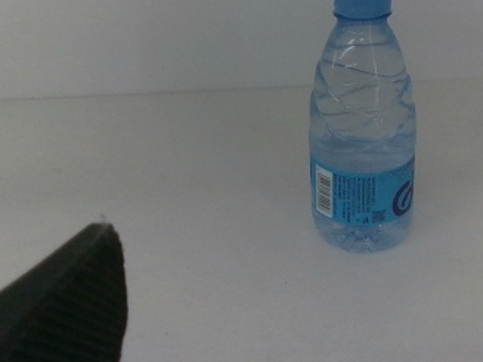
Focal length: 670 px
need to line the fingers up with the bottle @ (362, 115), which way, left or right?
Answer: My answer: right.
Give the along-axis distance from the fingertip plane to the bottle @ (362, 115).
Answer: Approx. 0.26 m.
